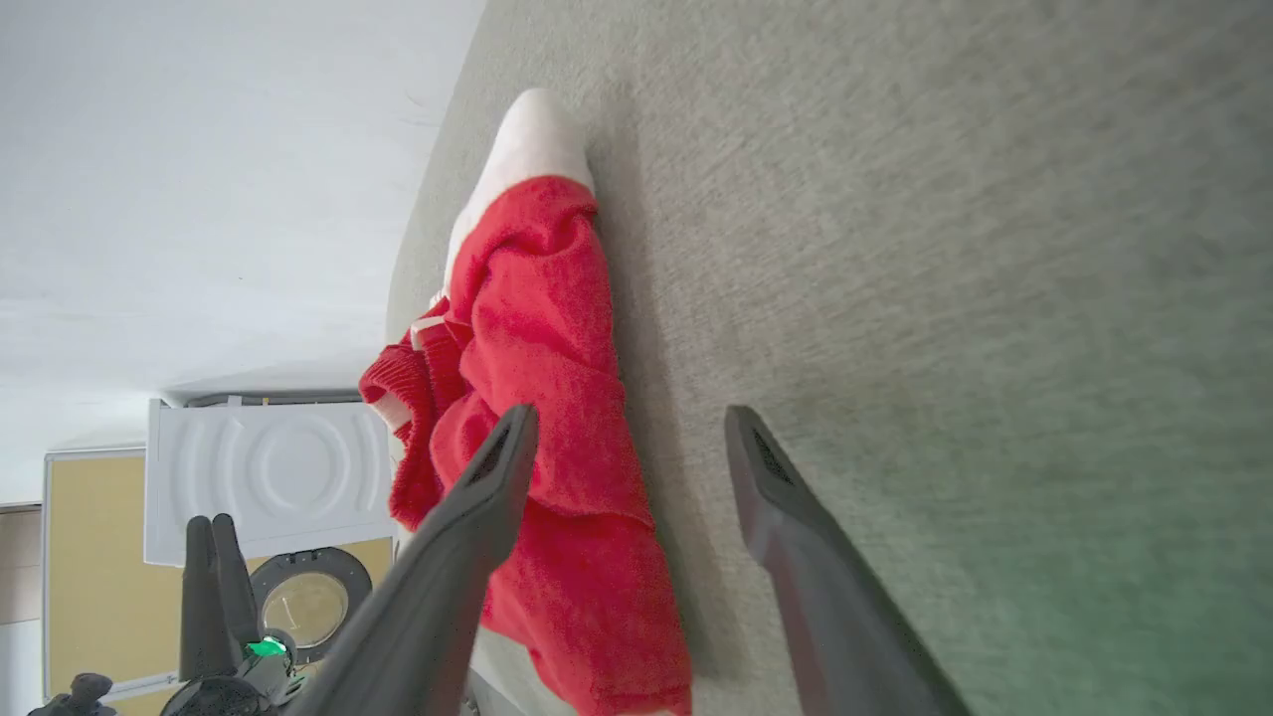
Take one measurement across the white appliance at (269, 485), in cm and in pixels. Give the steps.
True size ≈ 43.9 cm
Edges: (268, 406), (270, 555)
Size in the image = √((270 − 268)² + (555 − 406)²) = 149 px
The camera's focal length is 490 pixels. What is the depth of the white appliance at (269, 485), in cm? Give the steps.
Depth = focal length × true size / size in the image = 490 × 43.9 / 149 = 144.4 cm
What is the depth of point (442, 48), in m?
0.500
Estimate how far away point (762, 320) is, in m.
0.107
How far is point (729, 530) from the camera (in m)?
0.120
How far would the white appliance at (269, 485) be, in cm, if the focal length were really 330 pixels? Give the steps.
Depth = focal length × true size / size in the image = 330 × 43.9 / 149 = 97.2 cm
